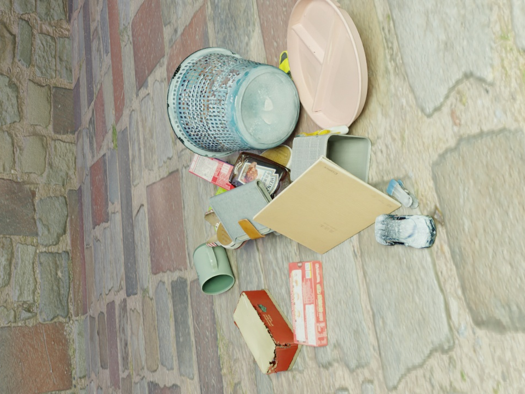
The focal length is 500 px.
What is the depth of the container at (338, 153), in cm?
84.2
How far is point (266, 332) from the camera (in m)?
0.979
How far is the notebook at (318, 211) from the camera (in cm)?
81.5
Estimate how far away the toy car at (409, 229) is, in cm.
73.4
